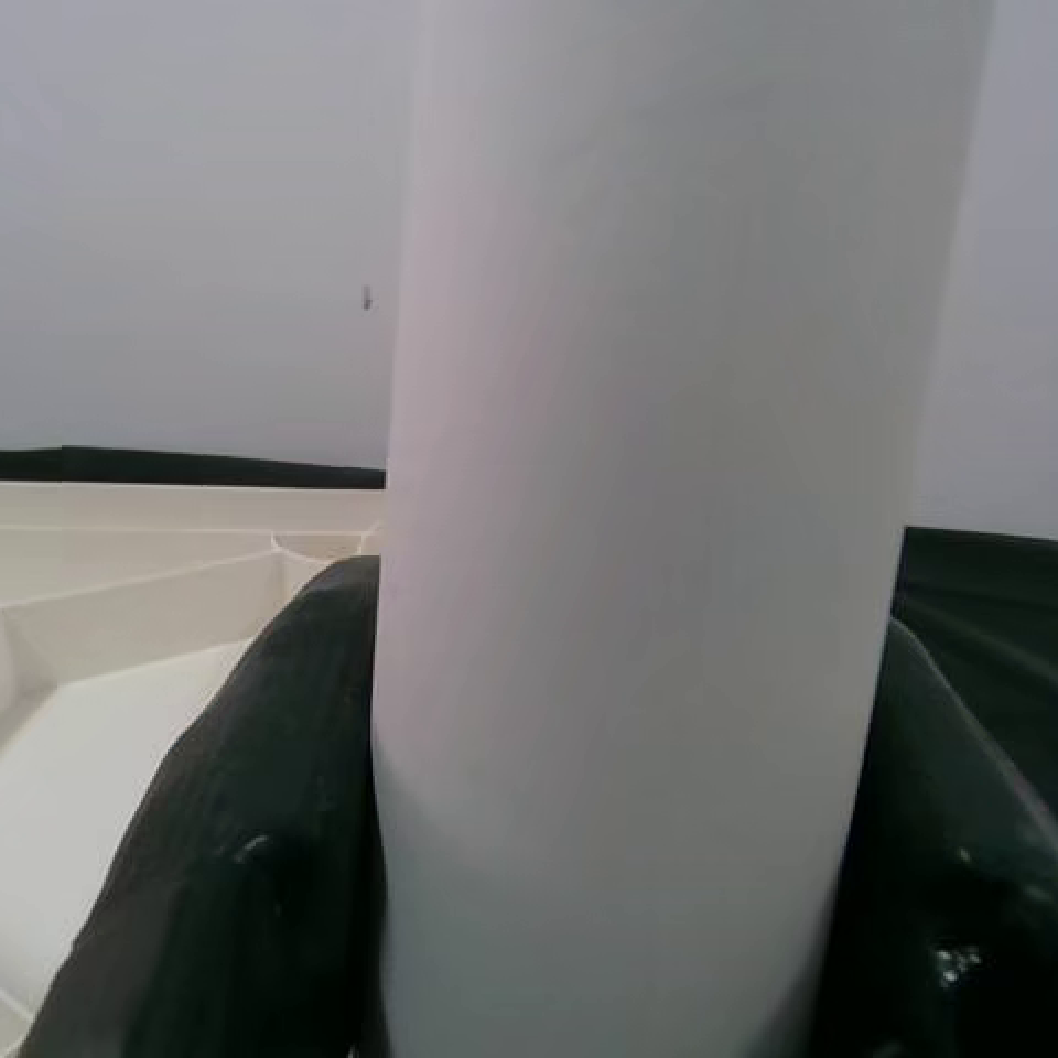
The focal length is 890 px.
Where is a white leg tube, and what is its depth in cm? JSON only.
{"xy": [684, 203], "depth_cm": 5.2}
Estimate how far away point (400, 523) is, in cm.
6.2
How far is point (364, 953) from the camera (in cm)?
6.3
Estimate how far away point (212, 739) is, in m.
0.060
